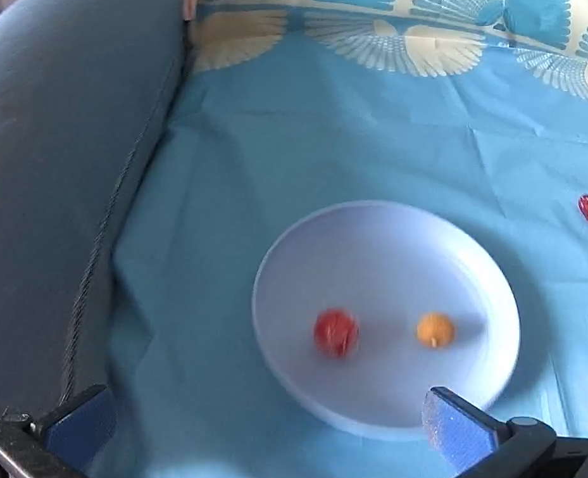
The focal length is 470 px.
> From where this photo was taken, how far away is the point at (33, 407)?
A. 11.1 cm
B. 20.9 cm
B
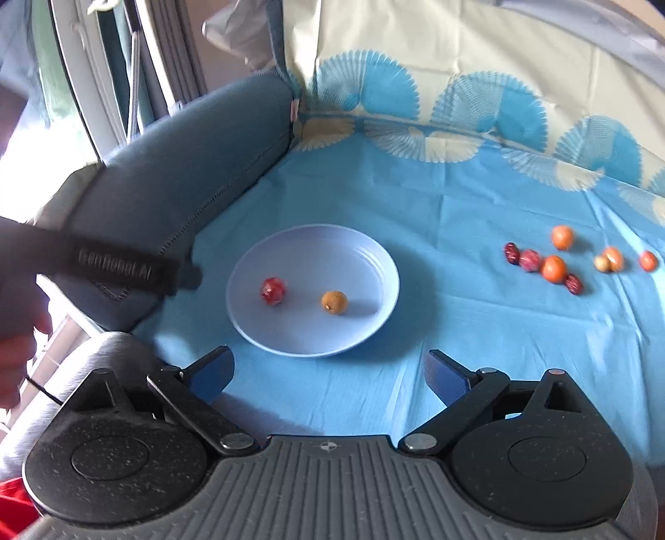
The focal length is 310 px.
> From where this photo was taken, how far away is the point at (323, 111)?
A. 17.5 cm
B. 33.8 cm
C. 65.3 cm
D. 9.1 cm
C
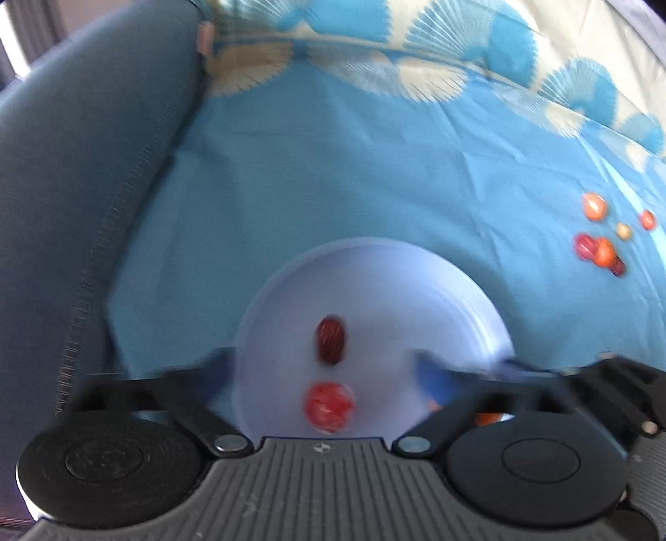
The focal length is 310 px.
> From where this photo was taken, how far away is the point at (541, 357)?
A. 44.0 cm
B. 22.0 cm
B
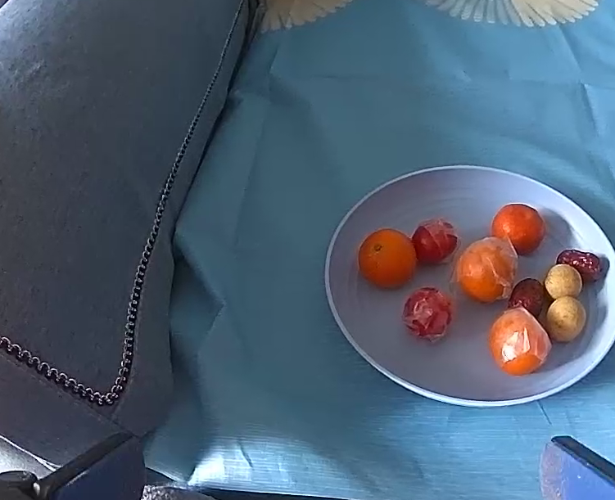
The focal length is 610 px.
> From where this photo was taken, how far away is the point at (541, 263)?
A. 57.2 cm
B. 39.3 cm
B
